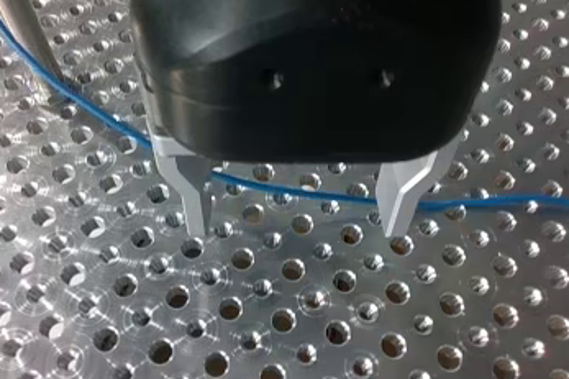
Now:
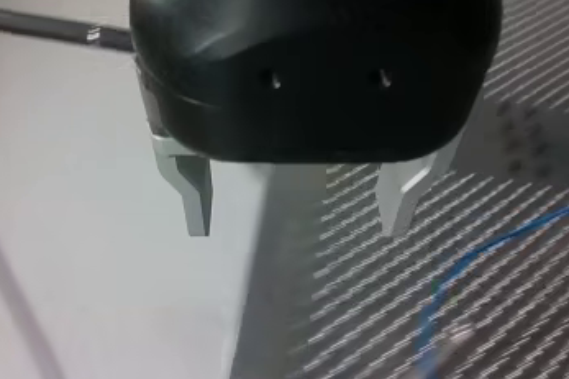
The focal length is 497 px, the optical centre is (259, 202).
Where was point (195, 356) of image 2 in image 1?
out of view
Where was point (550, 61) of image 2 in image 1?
out of view
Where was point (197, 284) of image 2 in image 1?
out of view
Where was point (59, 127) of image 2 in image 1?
out of view
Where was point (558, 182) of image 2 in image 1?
out of view
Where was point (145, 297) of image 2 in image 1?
out of view
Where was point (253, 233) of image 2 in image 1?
out of view
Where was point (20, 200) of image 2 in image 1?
out of view
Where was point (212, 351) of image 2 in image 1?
out of view
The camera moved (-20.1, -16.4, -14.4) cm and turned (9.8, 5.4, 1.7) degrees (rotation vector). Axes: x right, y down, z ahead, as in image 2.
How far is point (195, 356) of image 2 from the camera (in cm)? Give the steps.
In image 1: out of view, so can't triangulate
Depth by eye: about 38.0 cm
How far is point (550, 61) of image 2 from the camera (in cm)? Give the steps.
In image 1: out of view, so can't triangulate
Depth by eye: about 65.8 cm
